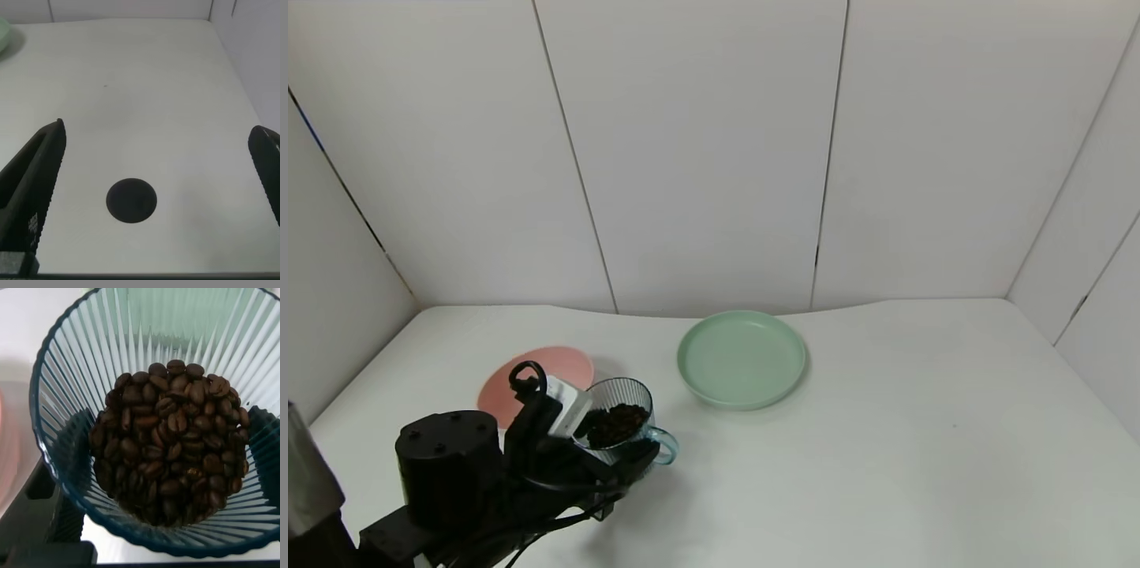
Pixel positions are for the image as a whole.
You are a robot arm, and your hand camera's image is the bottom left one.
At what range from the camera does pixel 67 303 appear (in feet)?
1.000

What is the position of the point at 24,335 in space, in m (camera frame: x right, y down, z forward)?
(-0.129, -0.105, 0.285)

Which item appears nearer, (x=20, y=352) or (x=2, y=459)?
(x=2, y=459)

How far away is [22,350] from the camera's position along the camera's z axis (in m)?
0.274

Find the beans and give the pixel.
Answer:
[170,443]

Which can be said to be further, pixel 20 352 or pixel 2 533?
pixel 20 352

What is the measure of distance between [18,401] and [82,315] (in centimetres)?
17.7

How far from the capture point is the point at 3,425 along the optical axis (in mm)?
158

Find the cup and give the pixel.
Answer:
[278, 358]

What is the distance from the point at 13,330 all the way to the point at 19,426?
0.130m

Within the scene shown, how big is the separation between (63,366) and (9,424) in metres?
0.104

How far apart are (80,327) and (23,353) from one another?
0.683 feet

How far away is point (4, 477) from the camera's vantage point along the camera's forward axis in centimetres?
16.3

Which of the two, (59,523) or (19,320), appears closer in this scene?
(59,523)

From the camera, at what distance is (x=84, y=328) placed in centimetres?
9.8

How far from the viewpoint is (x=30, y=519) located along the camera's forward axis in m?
0.071

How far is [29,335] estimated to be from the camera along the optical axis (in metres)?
0.285

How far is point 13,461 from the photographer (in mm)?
176

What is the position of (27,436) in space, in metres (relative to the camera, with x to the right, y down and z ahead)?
(-0.099, 0.007, 0.226)
